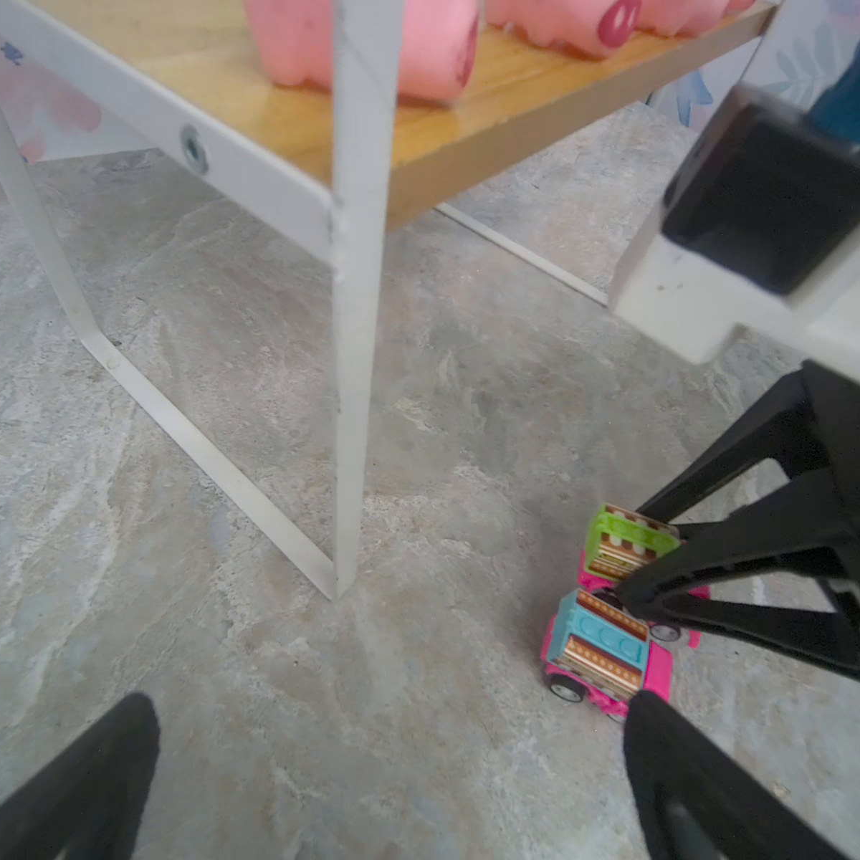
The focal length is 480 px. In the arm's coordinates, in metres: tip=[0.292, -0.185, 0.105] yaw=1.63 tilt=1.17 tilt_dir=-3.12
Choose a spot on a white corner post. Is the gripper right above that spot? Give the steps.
White corner post: pixel (352, 240)
Where the gripper would land: (363, 787)
Offset right in the picture ≈ -0.011 m
Offset up in the picture ≈ 0.055 m
Picture right, in the arm's axes = (cos(yaw), sin(yaw)) = (cos(1.63), sin(1.63)) = (-0.059, 0.998)
Picture up, in the arm's axes = (-sin(yaw), cos(yaw)) = (-0.998, -0.059)
Move = offset right × picture right + offset up × picture up = -0.011 × (-0.059, 0.998) + 0.055 × (-0.998, -0.059) = (-0.054, -0.014) m
Goal = tip + move = (0.292, -0.185) + (-0.054, -0.014) = (0.238, -0.199) m
Distance to move = √((-0.054)² + (-0.014)²) = 0.056 m
Lined up (within 0.02 m)? 0.056 ≥ 0.02, so no
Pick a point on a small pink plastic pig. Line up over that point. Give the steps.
Small pink plastic pig: pixel (452, 31)
Where the gripper would land: (363, 787)
Offset right in the picture ≈ 0.005 m
Offset up in the picture ≈ 0.090 m
Picture right, in the arm's axes = (cos(yaw), sin(yaw)) = (cos(1.63), sin(1.63)) = (-0.059, 0.998)
Picture up, in the arm's axes = (-sin(yaw), cos(yaw)) = (-0.998, -0.059)
Move = offset right × picture right + offset up × picture up = 0.005 × (-0.059, 0.998) + 0.090 × (-0.998, -0.059) = (-0.090, 0.000) m
Goal = tip + move = (0.292, -0.185) + (-0.090, 0.000) = (0.202, -0.185) m
Distance to move = √((-0.090)² + 0.000²) = 0.090 m
Already lined up (within 0.02 m)? 0.090 ≥ 0.02, so no
